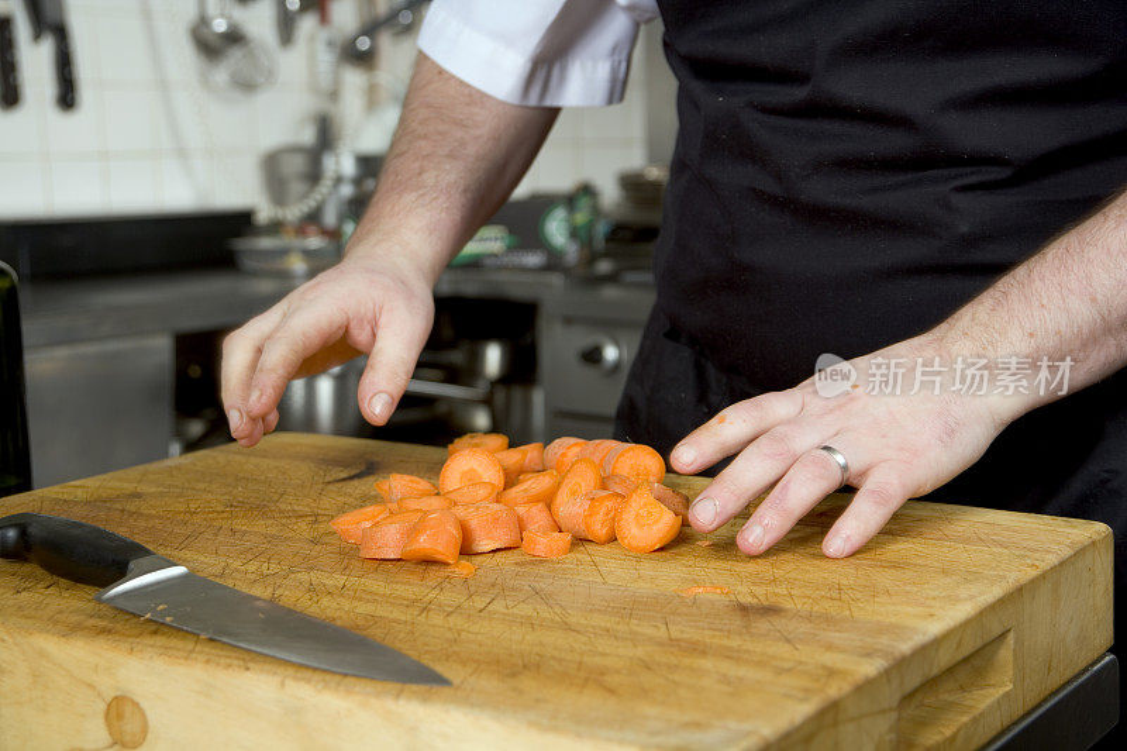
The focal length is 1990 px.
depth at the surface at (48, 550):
113.2 cm
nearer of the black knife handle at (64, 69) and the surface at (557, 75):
the surface at (557, 75)
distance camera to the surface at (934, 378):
115.9 cm
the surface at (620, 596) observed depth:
109.0 cm
